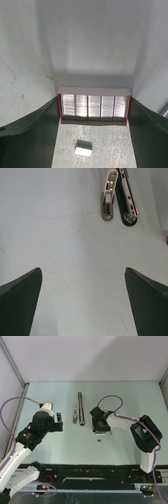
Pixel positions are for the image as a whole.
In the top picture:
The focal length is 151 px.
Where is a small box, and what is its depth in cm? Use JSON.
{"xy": [93, 106], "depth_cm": 14.3}
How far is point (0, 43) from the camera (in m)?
0.128
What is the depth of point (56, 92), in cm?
14.9
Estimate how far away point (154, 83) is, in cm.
14.2
